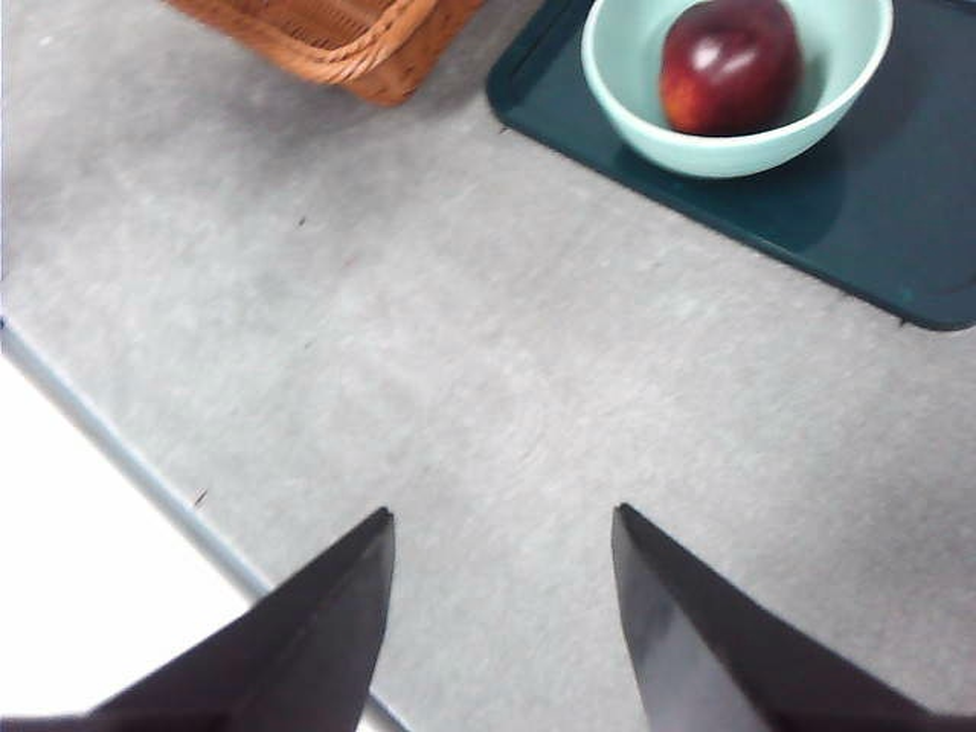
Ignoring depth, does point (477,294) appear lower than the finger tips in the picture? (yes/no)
no
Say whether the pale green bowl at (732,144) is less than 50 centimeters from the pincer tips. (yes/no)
yes
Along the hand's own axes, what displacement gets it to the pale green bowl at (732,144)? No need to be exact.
right: 9 centimeters, up: 5 centimeters, forward: 18 centimeters
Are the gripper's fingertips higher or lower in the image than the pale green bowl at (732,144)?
lower
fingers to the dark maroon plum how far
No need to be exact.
roughly 24 centimeters
